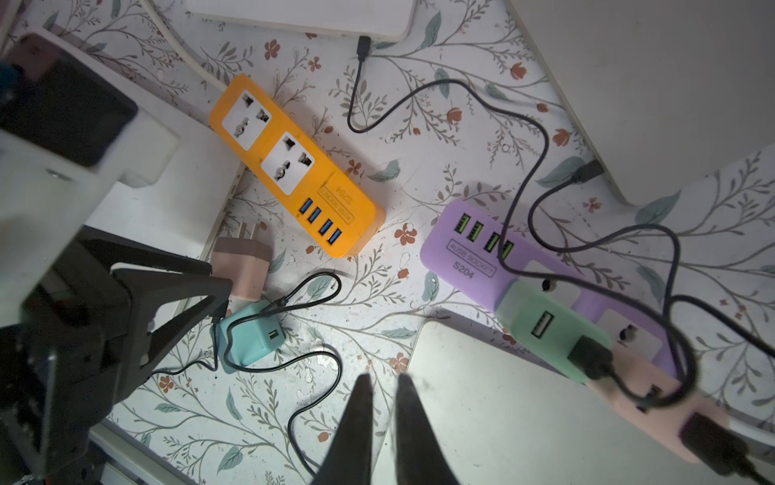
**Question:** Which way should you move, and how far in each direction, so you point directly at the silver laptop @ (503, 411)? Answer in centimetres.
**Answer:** Right 8.4 centimeters, down 10.1 centimeters

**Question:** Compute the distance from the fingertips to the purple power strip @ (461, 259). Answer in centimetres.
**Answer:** Approx. 10.6 centimeters

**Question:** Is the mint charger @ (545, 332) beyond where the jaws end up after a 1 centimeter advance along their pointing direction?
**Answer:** Yes

